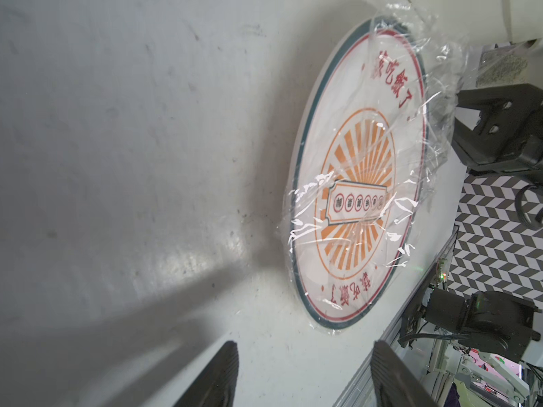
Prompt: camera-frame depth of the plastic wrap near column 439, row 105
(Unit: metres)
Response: Roughly 0.189m.

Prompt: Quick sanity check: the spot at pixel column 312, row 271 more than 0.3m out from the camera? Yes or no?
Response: No.

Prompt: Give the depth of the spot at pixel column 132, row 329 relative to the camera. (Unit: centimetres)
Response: Roughly 8.1cm.

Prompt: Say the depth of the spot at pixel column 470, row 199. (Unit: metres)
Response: Roughly 0.612m.

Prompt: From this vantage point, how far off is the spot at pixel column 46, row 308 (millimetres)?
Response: Roughly 64mm.

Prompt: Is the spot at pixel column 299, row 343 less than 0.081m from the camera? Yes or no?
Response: No.

